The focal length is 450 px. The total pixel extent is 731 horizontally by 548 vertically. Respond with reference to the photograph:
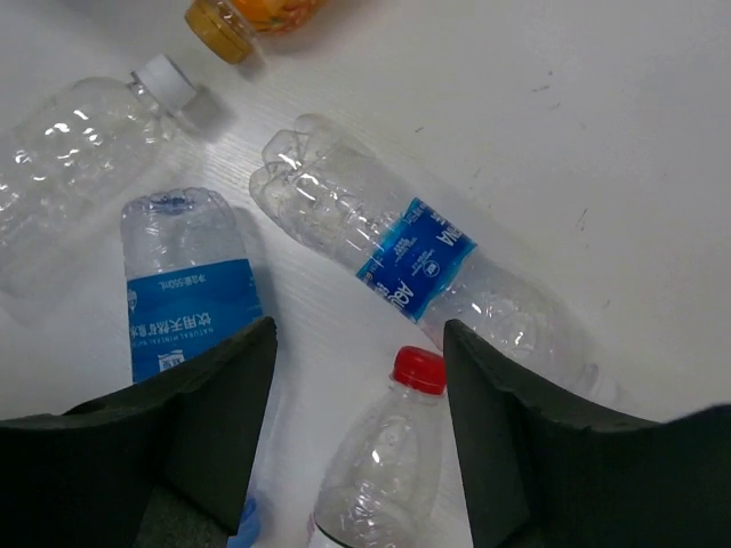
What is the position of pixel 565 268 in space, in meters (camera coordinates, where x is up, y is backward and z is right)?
(0.001, -0.278, 0.118)

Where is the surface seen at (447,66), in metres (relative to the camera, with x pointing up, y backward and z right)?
(0.132, -0.288, 0.046)

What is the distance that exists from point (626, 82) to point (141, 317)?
1.066 feet

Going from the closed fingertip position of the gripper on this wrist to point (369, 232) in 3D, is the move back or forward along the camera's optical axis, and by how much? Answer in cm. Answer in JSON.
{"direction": "forward", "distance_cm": 9.0}

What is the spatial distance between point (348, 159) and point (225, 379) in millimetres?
192

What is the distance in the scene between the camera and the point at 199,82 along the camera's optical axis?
303 mm

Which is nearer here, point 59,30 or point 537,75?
point 537,75

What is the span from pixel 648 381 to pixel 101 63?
41.9cm

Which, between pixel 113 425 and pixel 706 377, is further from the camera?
pixel 706 377

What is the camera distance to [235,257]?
0.874ft

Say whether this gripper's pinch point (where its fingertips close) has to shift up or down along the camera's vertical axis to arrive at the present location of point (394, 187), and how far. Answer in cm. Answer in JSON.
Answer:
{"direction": "up", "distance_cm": 6.9}

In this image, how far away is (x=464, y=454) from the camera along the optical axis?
112mm

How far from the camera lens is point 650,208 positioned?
0.274m

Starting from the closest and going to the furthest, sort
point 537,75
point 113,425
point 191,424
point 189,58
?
1. point 113,425
2. point 191,424
3. point 537,75
4. point 189,58

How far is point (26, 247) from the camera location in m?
0.311

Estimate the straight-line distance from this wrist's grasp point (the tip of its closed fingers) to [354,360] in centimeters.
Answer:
14.4

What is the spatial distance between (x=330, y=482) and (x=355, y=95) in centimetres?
24.3

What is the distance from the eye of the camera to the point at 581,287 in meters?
0.276

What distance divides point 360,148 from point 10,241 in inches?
10.04

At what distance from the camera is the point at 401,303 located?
0.239 m

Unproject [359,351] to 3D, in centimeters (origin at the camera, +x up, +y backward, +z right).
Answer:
(-5.1, -28.8, -1.1)

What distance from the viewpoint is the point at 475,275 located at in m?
0.240

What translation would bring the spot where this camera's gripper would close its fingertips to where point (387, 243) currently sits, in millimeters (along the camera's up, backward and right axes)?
(33, -82, 12)

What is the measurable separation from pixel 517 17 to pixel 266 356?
0.889 feet

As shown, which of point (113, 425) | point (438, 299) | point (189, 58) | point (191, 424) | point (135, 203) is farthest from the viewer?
point (189, 58)

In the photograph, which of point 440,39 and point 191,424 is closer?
point 191,424

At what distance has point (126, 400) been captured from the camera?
8.0cm
